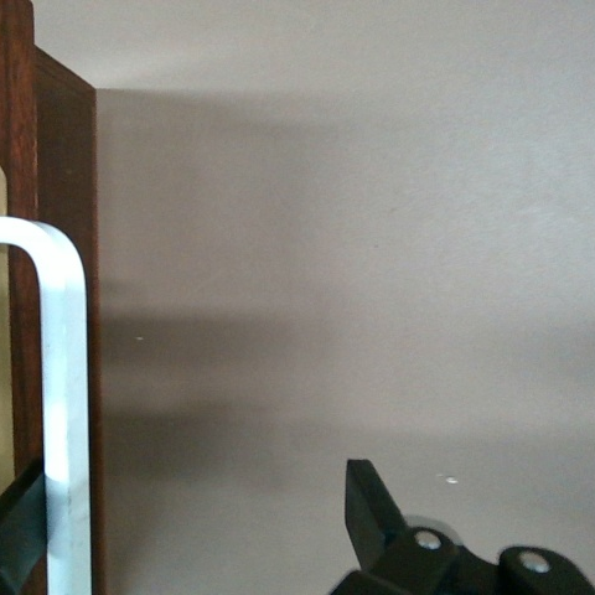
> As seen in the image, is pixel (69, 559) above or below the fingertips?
below
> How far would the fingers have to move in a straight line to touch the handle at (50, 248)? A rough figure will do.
4 inches
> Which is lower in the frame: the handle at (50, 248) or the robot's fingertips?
the robot's fingertips
